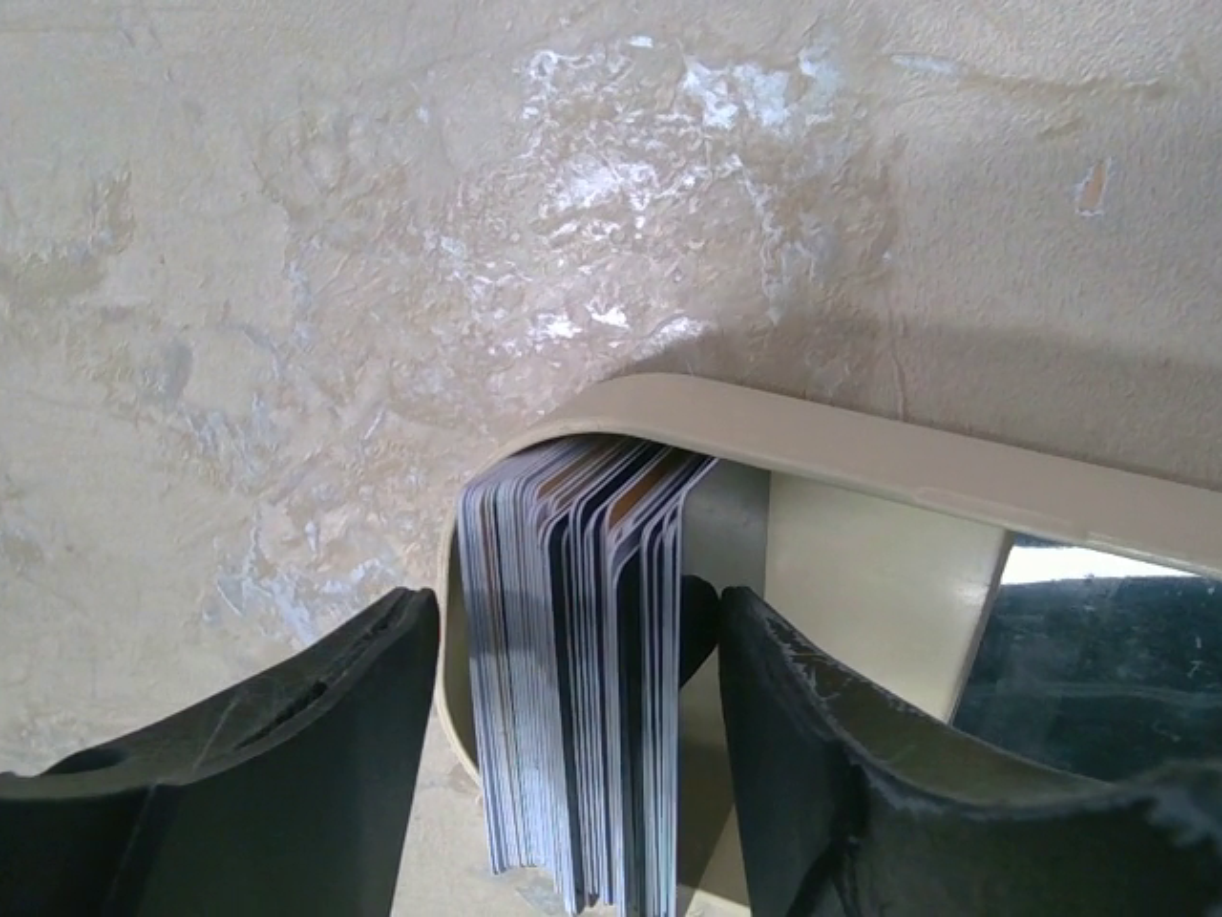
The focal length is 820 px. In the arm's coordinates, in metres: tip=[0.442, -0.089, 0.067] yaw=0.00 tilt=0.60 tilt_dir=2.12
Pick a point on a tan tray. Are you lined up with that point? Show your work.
Tan tray: at (860, 469)
Going straight down, the gripper lands at: (574, 605)
Error right in the image ≈ 0.046 m
Error up in the image ≈ 0.024 m
Image right, in the arm's axes = (cos(yaw), sin(yaw)) = (cos(0.00), sin(0.00)) = (1.000, 0.000)
Image up, in the arm's axes = (-sin(yaw), cos(yaw)) = (0.000, 1.000)
Move = error right × image right + error up × image up = 0.046 × (1.000, 0.000) + 0.024 × (0.000, 1.000) = (0.046, 0.024) m
New position = tip + move = (0.442, -0.089) + (0.046, 0.024) = (0.488, -0.065) m
Length of the move = √(0.046² + 0.024²) = 0.052 m
Lined up (within 0.02 m)? 0.052 ≥ 0.02, so no
